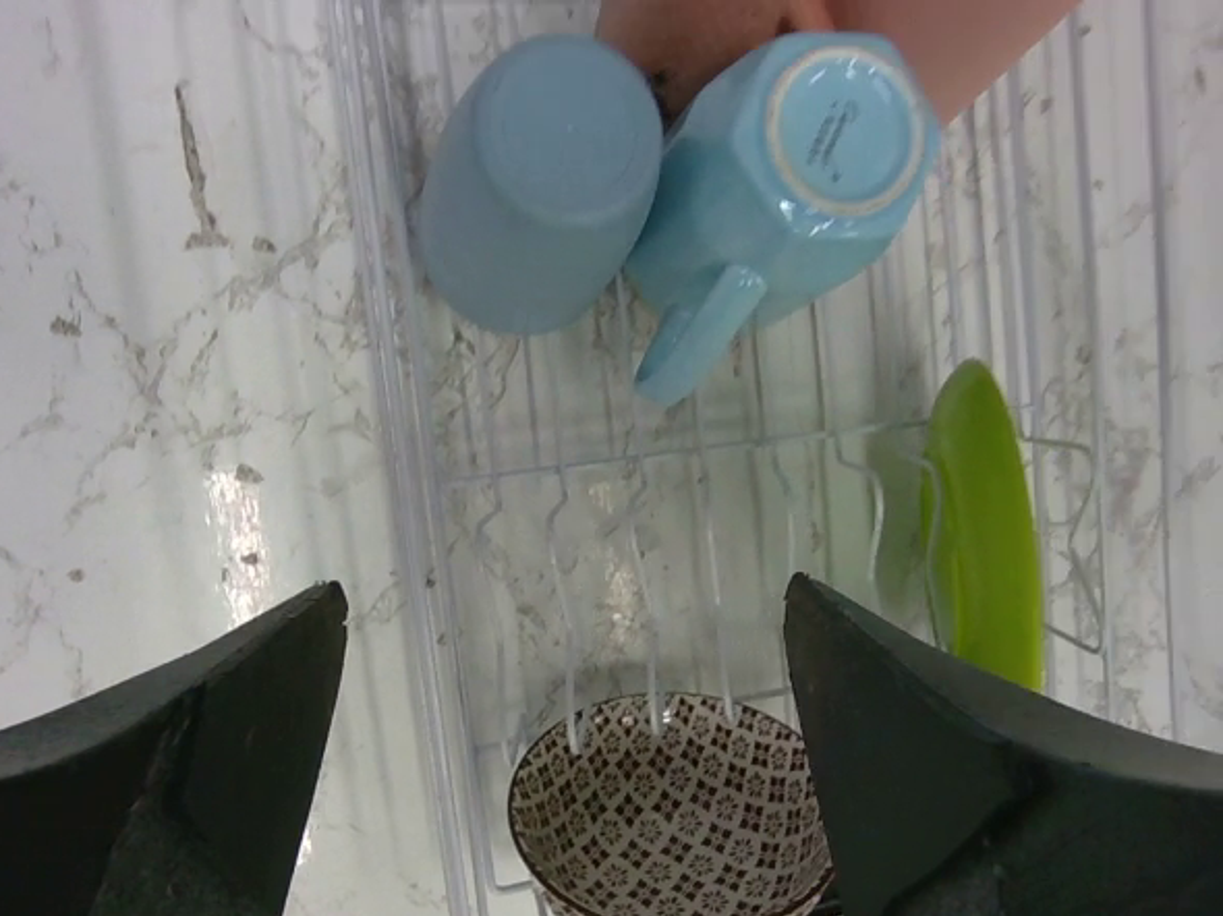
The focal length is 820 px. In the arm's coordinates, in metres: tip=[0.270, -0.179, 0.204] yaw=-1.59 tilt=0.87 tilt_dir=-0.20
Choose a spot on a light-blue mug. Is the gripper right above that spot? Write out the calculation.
Light-blue mug: at (797, 160)
Going straight down, the gripper lands at: (467, 532)
Error right in the image: about 0.078 m
Error up in the image: about 0.110 m
Image right, in the arm's axes = (cos(yaw), sin(yaw)) = (cos(-1.59), sin(-1.59)) = (-0.019, -1.000)
Image up, in the arm's axes = (-sin(yaw), cos(yaw)) = (1.000, -0.019)
Move = error right * image right + error up * image up = 0.078 * (-0.019, -1.000) + 0.110 * (1.000, -0.019) = (0.109, -0.080) m
New position = tip + move = (0.270, -0.179) + (0.109, -0.080) = (0.379, -0.259) m
Length of the move = sqrt(0.109^2 + (-0.080)^2) = 0.135 m
Lined up (within 0.02 m)? 0.135 >= 0.02, so no
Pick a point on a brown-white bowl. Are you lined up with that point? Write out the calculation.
Brown-white bowl: at (672, 844)
Going straight down, the gripper lands at: (467, 532)
Error right in the image: about 0.076 m
Error up in the image: about -0.124 m
Image right, in the arm's axes = (cos(yaw), sin(yaw)) = (cos(-1.59), sin(-1.59)) = (-0.019, -1.000)
Image up, in the arm's axes = (-sin(yaw), cos(yaw)) = (1.000, -0.019)
Move = error right * image right + error up * image up = 0.076 * (-0.019, -1.000) + (-0.124) * (1.000, -0.019) = (-0.125, -0.074) m
New position = tip + move = (0.270, -0.179) + (-0.125, -0.074) = (0.145, -0.253) m
Length of the move = sqrt((-0.125)^2 + (-0.074)^2) = 0.145 m
Lined up (within 0.02 m)? 0.145 >= 0.02, so no
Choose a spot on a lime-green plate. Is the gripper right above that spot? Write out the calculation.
Lime-green plate: at (985, 585)
Going straight down, the gripper lands at: (467, 532)
Error right in the image: about 0.154 m
Error up in the image: about -0.012 m
Image right, in the arm's axes = (cos(yaw), sin(yaw)) = (cos(-1.59), sin(-1.59)) = (-0.019, -1.000)
Image up, in the arm's axes = (-sin(yaw), cos(yaw)) = (1.000, -0.019)
Move = error right * image right + error up * image up = 0.154 * (-0.019, -1.000) + (-0.012) * (1.000, -0.019) = (-0.015, -0.154) m
New position = tip + move = (0.270, -0.179) + (-0.015, -0.154) = (0.255, -0.333) m
Length of the move = sqrt((-0.015)^2 + (-0.154)^2) = 0.155 m
Lined up (within 0.02 m)? 0.155 >= 0.02, so no
